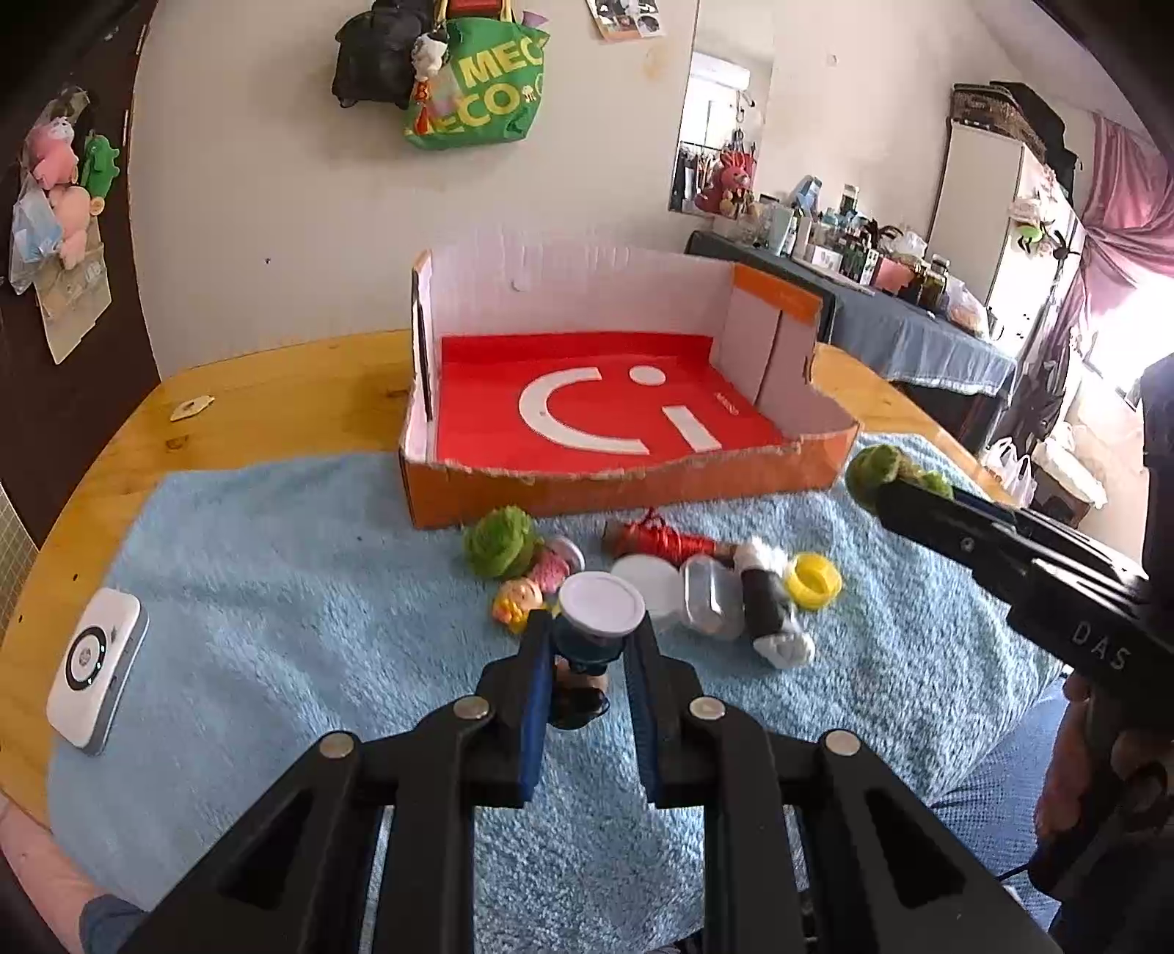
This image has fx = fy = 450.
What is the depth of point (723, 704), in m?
0.079
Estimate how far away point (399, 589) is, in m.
0.198
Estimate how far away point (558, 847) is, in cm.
12.3
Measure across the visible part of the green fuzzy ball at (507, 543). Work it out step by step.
Physical span: about 3.7 cm
Endpoints: (469, 566), (536, 526)
Span in pixels = sqrt((536 - 469)^2 + (566 - 526)^2) = 78 px
